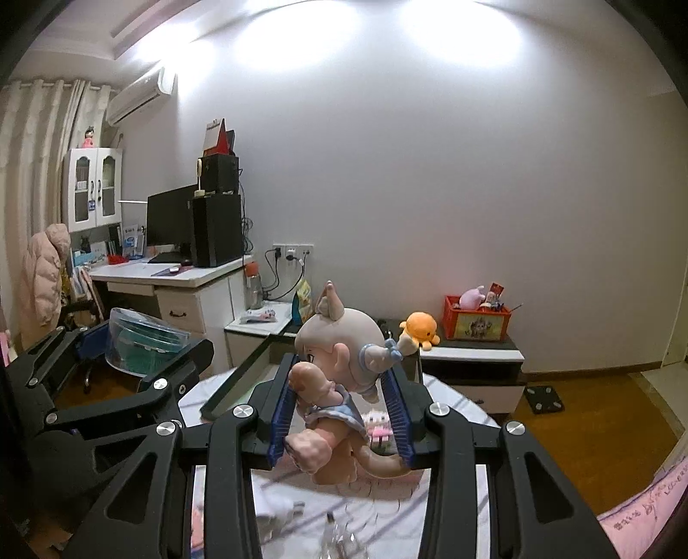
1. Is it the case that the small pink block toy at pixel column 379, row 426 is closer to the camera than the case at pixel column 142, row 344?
No
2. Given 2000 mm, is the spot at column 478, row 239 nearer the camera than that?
Yes
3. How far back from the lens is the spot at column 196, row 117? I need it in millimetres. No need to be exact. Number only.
1313
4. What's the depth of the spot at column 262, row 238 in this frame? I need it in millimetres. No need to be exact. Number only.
1476
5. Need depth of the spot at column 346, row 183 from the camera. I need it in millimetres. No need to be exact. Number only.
1288
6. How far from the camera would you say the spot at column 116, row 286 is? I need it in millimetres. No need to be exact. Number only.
1159
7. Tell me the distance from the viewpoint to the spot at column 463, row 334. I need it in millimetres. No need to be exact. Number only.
1176
